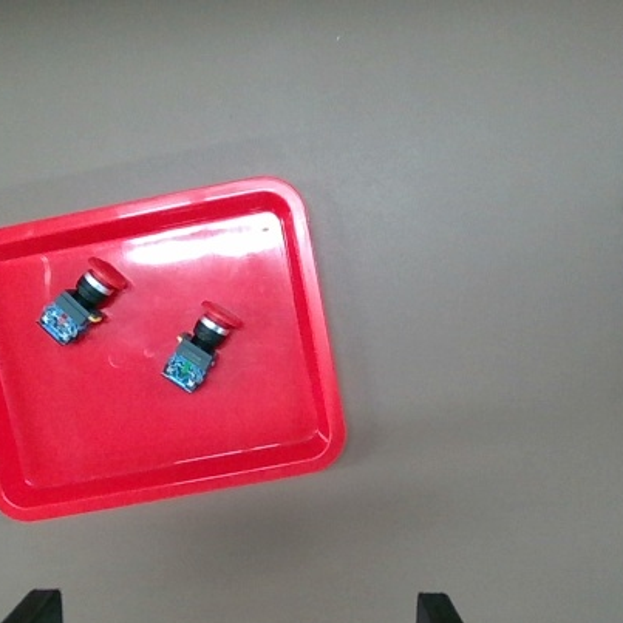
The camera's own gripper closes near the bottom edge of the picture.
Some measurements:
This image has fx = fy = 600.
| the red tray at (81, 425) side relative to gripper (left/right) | left |
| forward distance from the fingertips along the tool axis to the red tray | 40.5cm |
